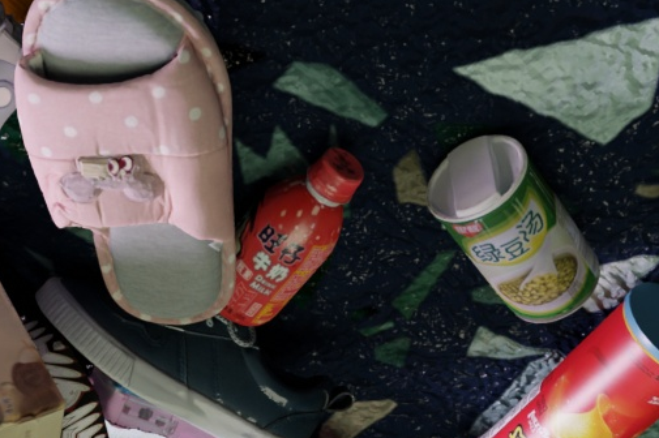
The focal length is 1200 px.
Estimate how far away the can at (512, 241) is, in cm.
77.1
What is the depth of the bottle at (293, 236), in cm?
78.5
